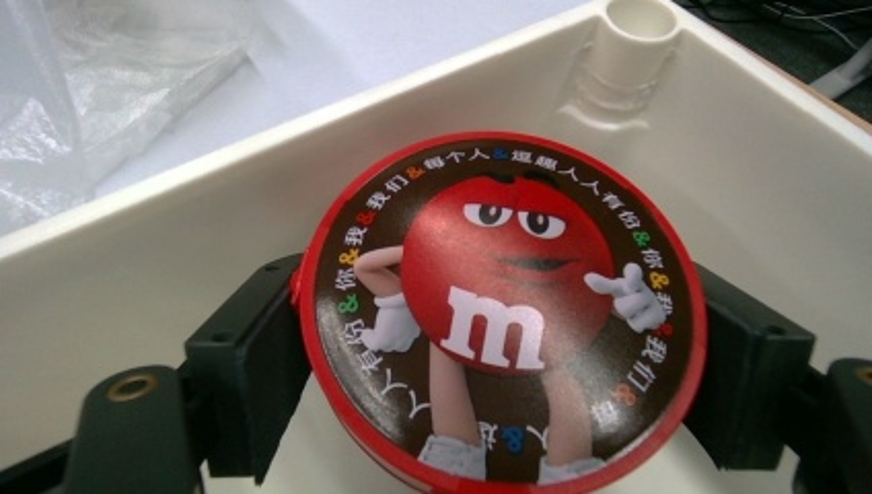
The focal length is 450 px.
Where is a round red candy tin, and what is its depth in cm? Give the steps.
Location: (498, 293)
Edges: (299, 311), (704, 311)
Apparent size = 704 - 299 = 405 px
True size ~ 5.6 cm
Depth = focal length * true size / apparent size = 450 * 5.6 / 405 = 6.2 cm
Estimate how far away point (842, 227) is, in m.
0.090
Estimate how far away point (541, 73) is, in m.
0.106
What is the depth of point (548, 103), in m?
0.116
